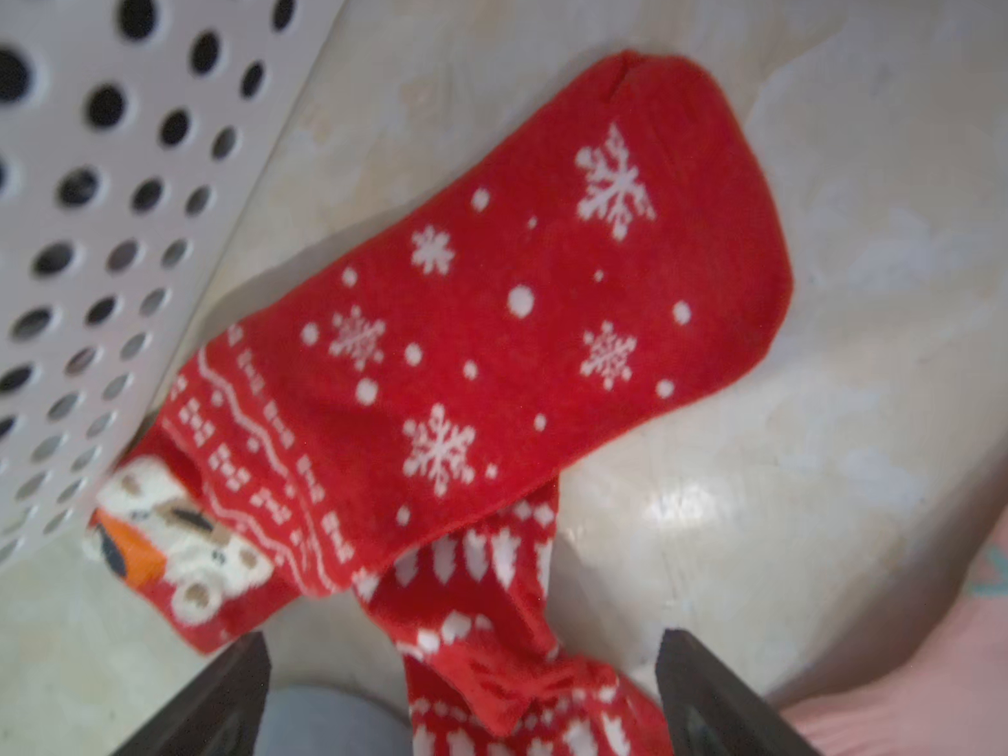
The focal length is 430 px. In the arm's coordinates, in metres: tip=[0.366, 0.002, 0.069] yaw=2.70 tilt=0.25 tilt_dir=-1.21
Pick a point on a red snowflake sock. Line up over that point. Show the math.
Red snowflake sock: at (493, 330)
Going straight down, the gripper lands at: (490, 543)
Gap right in the image ≈ -0.001 m
Gap up in the image ≈ 0.057 m
Image right, in the arm's axes = (cos(yaw), sin(yaw)) = (cos(2.70), sin(2.70)) = (-0.904, 0.427)
Image up, in the arm's axes = (-sin(yaw), cos(yaw)) = (-0.427, -0.904)
Move = gap right * image right + gap up * image up = -0.001 * (-0.904, 0.427) + 0.057 * (-0.427, -0.904) = (-0.023, -0.052) m
New position = tip + move = (0.366, 0.002) + (-0.023, -0.052) = (0.343, -0.050) m
Distance to move = sqrt((-0.023)^2 + (-0.052)^2) = 0.057 m
Lined up before moving (within 0.02 m)? 0.057 >= 0.02, so no
